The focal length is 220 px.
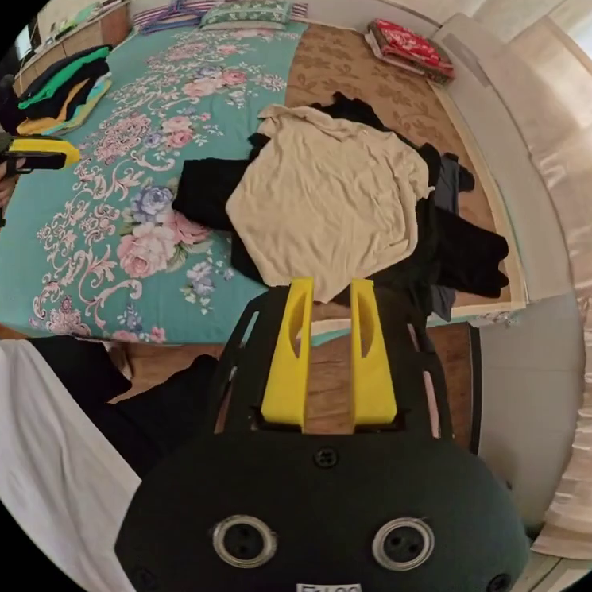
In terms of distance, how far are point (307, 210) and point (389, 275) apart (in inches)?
10.26

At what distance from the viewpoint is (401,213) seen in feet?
1.78

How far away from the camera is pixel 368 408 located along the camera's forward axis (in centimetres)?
6.0

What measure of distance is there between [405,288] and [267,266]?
0.35m

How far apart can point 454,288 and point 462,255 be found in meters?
0.11

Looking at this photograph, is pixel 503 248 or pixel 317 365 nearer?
pixel 503 248

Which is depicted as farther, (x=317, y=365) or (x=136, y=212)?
(x=317, y=365)

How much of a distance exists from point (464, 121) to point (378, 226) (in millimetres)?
1053

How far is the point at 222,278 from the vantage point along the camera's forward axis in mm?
478

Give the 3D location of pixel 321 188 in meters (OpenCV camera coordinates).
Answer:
(0.059, -0.270, 0.518)

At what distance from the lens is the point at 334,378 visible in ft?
3.48

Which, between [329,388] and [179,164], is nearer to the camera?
[179,164]

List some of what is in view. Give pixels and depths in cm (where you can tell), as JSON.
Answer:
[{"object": "green pillow", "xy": [245, 14]}, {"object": "beige shirt", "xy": [328, 200], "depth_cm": 51.7}]

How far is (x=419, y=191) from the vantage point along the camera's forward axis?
0.56 metres

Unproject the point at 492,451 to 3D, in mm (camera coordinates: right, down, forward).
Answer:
(1358, 1170, 956)

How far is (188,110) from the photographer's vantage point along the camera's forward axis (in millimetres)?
534

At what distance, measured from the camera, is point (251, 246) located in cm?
46.0

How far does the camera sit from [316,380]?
1048mm
